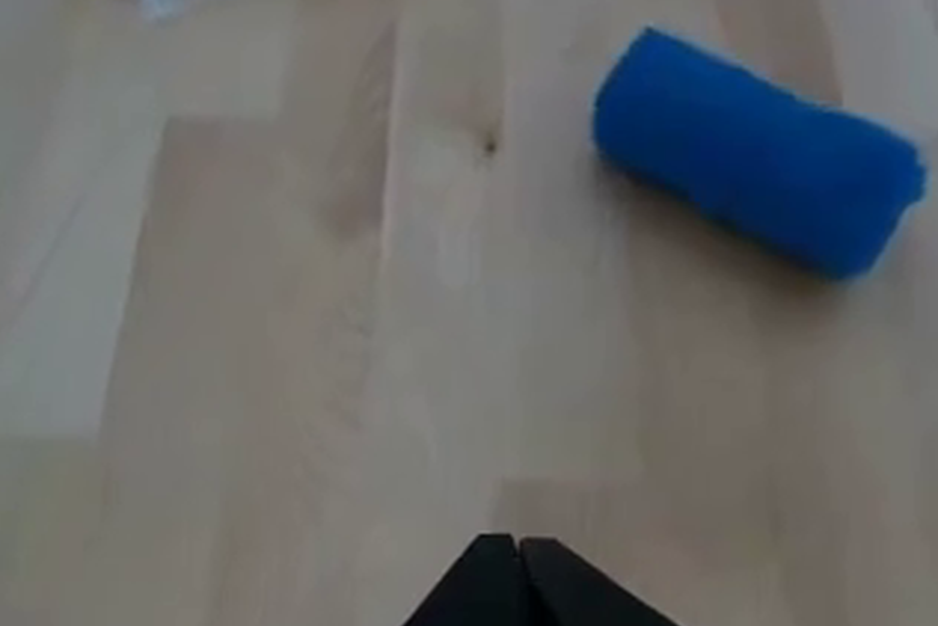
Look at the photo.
Lengthwise, the bandage at (764, 152) comes in at around 10.7 cm.
Width-wise, the bandage at (764, 152) comes in at 4.7 cm.
The bandage at (764, 152) lies at roughly 31.3 cm from the camera.
